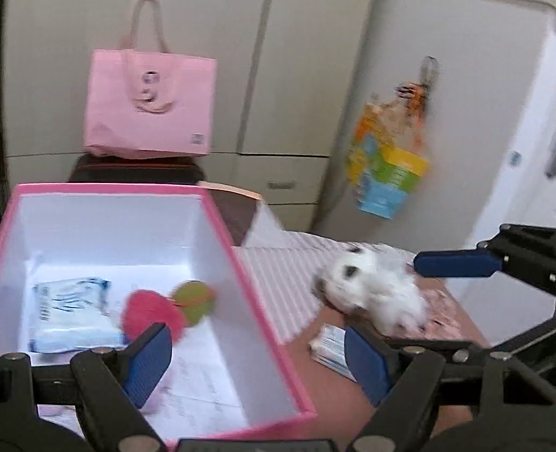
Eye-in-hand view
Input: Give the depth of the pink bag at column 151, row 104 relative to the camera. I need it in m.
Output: 0.926m
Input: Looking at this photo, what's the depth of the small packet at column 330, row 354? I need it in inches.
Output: 15.5in
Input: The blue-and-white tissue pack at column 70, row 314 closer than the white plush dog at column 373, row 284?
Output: yes
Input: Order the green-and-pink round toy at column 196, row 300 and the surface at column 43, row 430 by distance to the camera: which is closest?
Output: the surface at column 43, row 430
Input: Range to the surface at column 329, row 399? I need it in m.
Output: 0.365m
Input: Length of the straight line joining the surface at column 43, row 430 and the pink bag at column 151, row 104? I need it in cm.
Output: 97.1cm
